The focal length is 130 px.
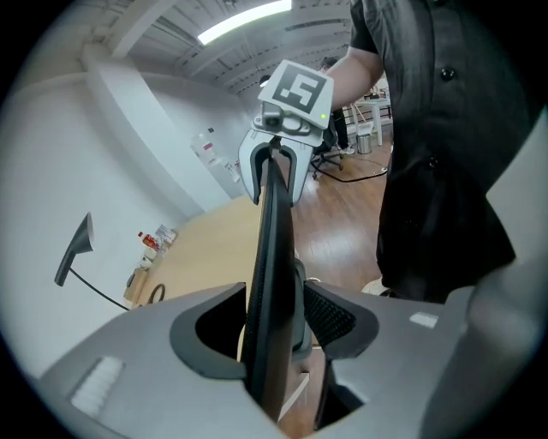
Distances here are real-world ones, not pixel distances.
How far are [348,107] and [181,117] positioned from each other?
330.7 centimetres

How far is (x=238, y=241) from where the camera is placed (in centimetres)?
47.0

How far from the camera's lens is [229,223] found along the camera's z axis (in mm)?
588

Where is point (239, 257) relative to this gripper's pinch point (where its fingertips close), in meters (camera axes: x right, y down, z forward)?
(-0.123, 0.081, 0.302)

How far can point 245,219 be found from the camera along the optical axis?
55.0 cm

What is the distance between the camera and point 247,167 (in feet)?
0.563

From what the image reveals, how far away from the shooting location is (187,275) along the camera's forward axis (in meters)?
0.463

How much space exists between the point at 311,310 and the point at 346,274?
0.995 metres

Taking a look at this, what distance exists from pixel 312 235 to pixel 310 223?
0.160 m

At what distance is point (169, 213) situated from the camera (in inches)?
42.86

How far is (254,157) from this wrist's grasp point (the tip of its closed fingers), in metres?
0.154

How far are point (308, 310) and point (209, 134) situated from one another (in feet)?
9.740

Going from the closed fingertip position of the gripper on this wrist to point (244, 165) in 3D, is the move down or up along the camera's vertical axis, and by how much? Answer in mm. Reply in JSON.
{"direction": "up", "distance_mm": 127}

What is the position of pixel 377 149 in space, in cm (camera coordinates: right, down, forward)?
(177.5, -116.8, 169.0)

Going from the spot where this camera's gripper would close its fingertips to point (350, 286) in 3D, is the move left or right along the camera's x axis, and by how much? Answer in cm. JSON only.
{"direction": "right", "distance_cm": 55.2}

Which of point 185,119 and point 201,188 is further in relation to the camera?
point 185,119

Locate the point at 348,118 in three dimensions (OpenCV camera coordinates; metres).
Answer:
(1.775, -2.333, 2.317)

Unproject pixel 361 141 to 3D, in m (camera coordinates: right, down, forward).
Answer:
(1.444, -1.256, 1.671)

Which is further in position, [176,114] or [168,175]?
[176,114]

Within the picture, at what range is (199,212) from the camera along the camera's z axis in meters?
1.243

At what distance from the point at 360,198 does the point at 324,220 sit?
48.8 cm

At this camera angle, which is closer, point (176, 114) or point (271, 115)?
point (271, 115)

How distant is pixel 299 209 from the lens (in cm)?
155.9

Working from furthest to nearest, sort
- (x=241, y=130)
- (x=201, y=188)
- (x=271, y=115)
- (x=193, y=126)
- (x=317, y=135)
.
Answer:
1. (x=241, y=130)
2. (x=193, y=126)
3. (x=201, y=188)
4. (x=317, y=135)
5. (x=271, y=115)

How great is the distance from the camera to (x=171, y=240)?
74.7cm

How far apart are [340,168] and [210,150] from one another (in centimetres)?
193.8

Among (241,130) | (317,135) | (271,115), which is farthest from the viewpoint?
(241,130)
